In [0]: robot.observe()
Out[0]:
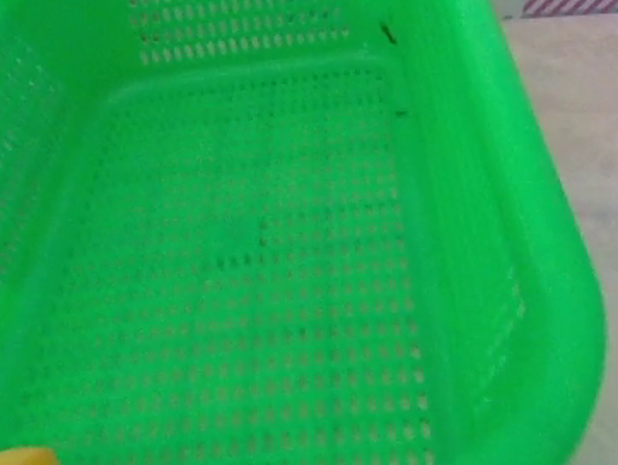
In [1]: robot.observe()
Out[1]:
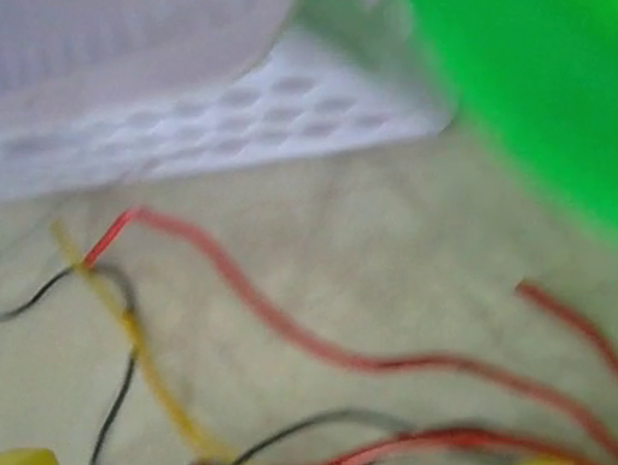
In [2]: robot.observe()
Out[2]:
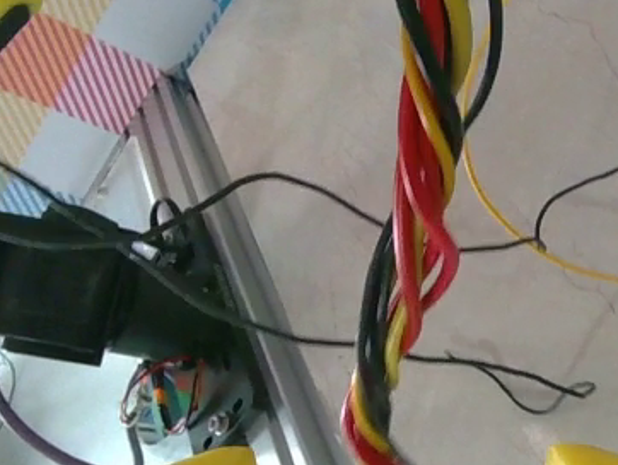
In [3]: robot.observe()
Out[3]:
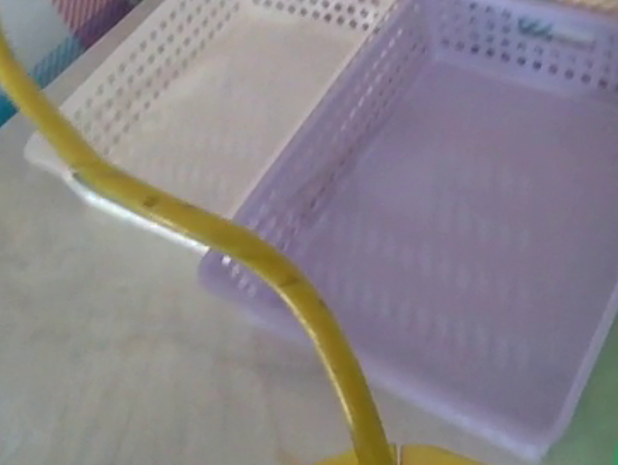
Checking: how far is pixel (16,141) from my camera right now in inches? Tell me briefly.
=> Pixel (16,141) lies at roughly 27.7 inches from the camera.
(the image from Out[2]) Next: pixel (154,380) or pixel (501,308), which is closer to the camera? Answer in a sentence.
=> Of the two, pixel (154,380) and pixel (501,308), the one nearest the camera is pixel (501,308).
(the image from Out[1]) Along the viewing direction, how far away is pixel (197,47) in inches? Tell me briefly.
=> The distance between the lens and pixel (197,47) is 4.5 inches.
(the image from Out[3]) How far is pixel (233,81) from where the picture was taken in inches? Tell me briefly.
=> The picture puts pixel (233,81) at a depth of 26.5 inches.
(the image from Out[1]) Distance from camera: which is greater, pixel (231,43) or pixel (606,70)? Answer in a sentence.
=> Of pixel (231,43) and pixel (606,70), the more remote from the camera is pixel (231,43).
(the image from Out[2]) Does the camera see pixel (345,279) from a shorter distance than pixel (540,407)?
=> No
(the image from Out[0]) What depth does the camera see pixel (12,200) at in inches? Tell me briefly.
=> Pixel (12,200) has a depth from the camera of 13.8 inches.
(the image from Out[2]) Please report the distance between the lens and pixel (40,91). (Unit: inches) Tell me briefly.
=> In camera coordinates, pixel (40,91) has a depth of 26.5 inches.
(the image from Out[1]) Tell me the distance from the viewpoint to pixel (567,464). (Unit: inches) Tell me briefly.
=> The depth of pixel (567,464) is 5.5 inches.
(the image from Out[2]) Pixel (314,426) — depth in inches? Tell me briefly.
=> Along the camera's viewing axis, pixel (314,426) is 14.5 inches out.
